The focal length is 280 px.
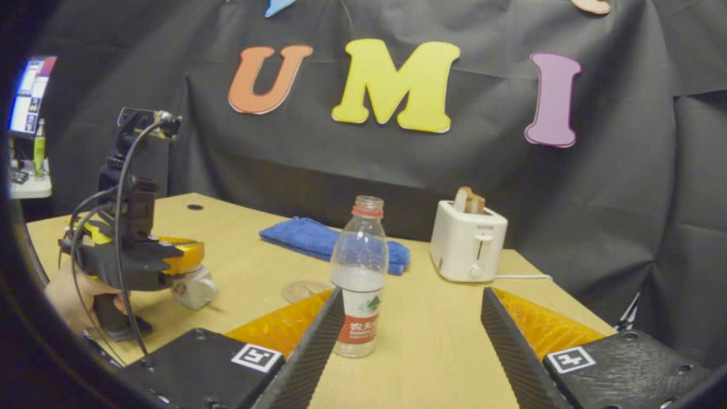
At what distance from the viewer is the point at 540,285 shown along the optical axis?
0.511m

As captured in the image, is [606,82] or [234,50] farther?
[234,50]

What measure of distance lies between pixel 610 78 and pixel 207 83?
59.66 inches

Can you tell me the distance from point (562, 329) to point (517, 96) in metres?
0.725

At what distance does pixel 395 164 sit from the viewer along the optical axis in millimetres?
764

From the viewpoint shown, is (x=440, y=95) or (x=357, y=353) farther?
(x=440, y=95)

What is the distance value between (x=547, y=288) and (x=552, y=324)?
1.761 feet

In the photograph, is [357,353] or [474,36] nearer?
[357,353]

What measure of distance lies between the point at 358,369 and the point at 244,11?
1.516 metres

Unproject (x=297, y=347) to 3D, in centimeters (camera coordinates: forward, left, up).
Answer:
(9.2, 2.8, -6.3)

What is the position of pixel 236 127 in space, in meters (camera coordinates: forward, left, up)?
(0.942, 0.501, 0.309)

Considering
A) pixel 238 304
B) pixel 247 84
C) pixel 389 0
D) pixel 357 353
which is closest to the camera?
pixel 357 353

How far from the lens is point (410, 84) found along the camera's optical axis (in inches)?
28.21

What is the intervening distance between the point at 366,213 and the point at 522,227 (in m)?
0.616

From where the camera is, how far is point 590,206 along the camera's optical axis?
1.878 feet

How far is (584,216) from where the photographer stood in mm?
584

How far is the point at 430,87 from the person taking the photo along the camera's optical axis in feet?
2.288

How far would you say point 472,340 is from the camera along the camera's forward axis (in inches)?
13.51

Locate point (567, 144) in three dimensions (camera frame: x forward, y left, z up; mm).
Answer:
(560, -527, 166)

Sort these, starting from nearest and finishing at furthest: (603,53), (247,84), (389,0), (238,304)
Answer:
1. (238,304)
2. (603,53)
3. (389,0)
4. (247,84)

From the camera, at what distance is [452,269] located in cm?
55.2

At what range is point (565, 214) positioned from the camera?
617 millimetres

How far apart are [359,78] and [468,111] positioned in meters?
0.353
